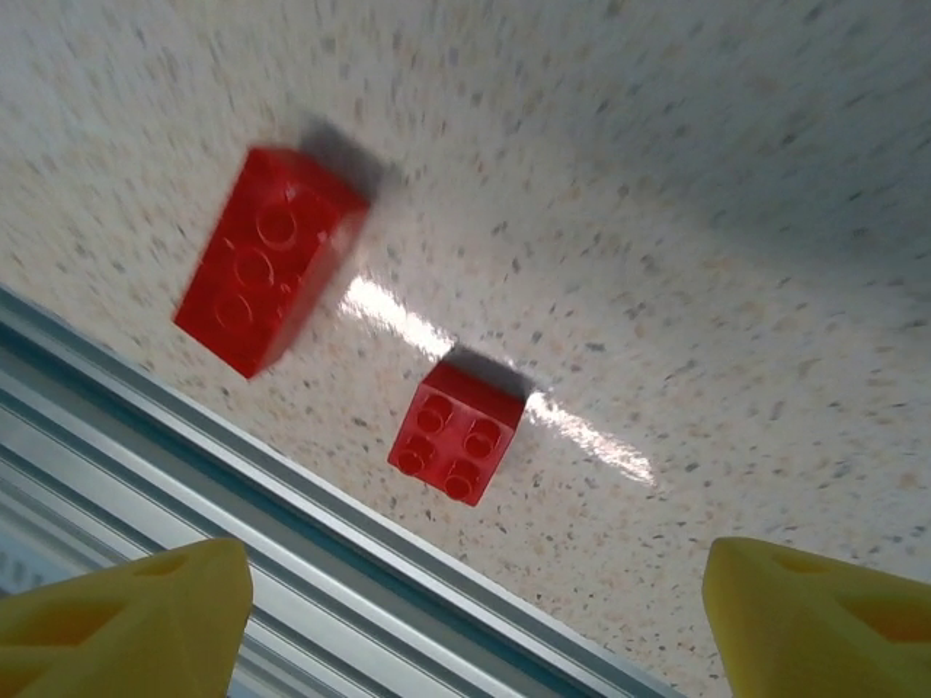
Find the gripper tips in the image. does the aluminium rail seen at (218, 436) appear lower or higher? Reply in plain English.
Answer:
In the image, the aluminium rail seen at (218, 436) appears higher than the gripper tips.
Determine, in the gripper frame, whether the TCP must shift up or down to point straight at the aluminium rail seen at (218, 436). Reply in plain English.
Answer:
It's down in the gripper's frame.
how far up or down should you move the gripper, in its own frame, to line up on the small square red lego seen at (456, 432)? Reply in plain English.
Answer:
It's 1.0 inches down in the gripper's frame.
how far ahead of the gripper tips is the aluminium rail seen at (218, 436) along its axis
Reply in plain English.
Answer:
About 4.6 inches.
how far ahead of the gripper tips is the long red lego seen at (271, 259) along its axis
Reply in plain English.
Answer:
About 3.6 inches.
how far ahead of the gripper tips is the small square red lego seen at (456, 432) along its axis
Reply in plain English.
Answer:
About 2.9 inches.
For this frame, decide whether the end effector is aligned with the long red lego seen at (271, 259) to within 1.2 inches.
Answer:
No.
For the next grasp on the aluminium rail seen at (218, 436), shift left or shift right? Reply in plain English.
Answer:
The aluminium rail seen at (218, 436)? left.
